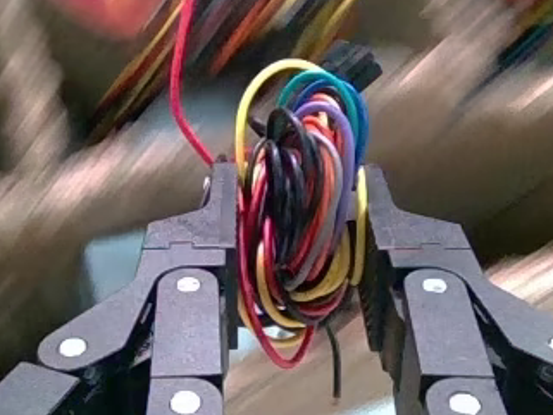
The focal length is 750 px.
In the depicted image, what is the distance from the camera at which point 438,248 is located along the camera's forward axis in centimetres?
12.2

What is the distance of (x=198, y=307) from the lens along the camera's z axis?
0.104 meters

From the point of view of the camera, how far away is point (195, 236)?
123 mm

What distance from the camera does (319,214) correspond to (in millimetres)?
140

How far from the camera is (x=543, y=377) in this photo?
9.7 centimetres

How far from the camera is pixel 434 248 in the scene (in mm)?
122
